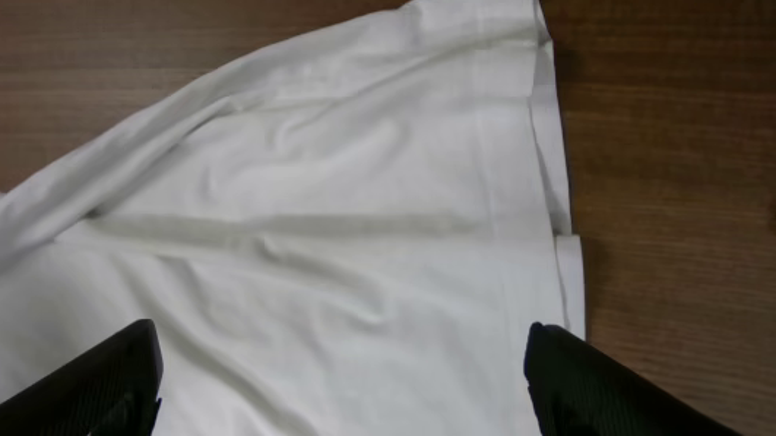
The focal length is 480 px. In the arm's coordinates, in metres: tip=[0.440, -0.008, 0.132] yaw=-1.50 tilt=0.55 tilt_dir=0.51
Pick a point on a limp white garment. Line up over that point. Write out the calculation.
Limp white garment: pixel (314, 214)
Spot straight below the gripper: (427, 261)
Offset right in the picture ≈ -0.060 m
Offset up in the picture ≈ 0.021 m
Picture right, in the arm's axes = (cos(yaw), sin(yaw)) = (cos(-1.50), sin(-1.50)) = (0.071, -0.997)
Picture up, in the arm's axes = (-sin(yaw), cos(yaw)) = (0.997, 0.071)
Move = offset right × picture right + offset up × picture up = -0.060 × (0.071, -0.997) + 0.021 × (0.997, 0.071) = (0.017, 0.061) m
Goal = tip + move = (0.440, -0.008) + (0.017, 0.061) = (0.457, 0.053) m
Length of the move = √(0.017² + 0.061²) = 0.063 m
Lined up before moving (within 0.02 m)? 0.063 ≥ 0.02, so no
